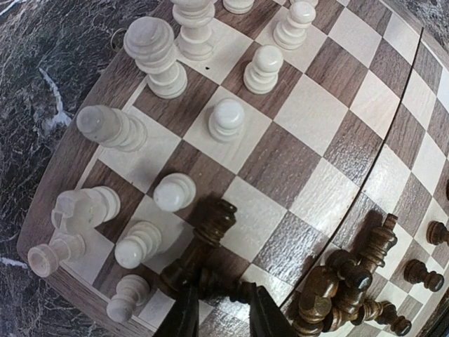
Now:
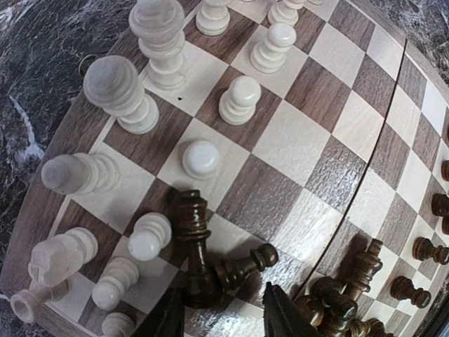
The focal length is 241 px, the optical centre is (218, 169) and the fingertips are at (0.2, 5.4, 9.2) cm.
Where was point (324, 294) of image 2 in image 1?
[339, 266]
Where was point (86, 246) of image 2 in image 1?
[109, 202]
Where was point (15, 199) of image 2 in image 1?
[39, 165]
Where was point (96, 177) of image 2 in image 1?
[127, 130]
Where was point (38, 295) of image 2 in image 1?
[56, 250]
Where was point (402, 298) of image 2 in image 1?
[415, 281]
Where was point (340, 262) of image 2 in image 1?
[356, 236]
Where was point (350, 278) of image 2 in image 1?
[365, 252]
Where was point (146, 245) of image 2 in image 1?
[172, 195]
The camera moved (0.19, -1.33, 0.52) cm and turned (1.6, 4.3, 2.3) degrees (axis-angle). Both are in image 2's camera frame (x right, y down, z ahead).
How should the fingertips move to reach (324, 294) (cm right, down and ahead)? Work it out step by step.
Same point in image 1: (339, 266)
Lens distortion: too large to triangulate
Estimated depth ≈ 9.7 cm
Right of the camera ≈ 5.1 cm
Down from the camera ≈ 6.0 cm
From the fingertips = (right, down, depth) − fingertips = (5.1, 6.0, 9.7) − (0.2, 5.4, 9.2) = (4.9, 0.6, 0.5) cm
Is that point where the fingertips would close? maybe
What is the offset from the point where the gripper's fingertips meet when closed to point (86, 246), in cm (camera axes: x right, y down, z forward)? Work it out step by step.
Same point in image 1: (109, 202)
Lens distortion: too large to triangulate
Estimated depth ≈ 8.9 cm
Right of the camera ≈ -5.6 cm
Down from the camera ≈ 3.3 cm
From the fingertips = (right, down, depth) − fingertips = (-5.6, 3.3, 8.9) − (0.2, 5.4, 9.2) = (-5.8, -2.1, -0.3) cm
Is that point where the fingertips would close? no
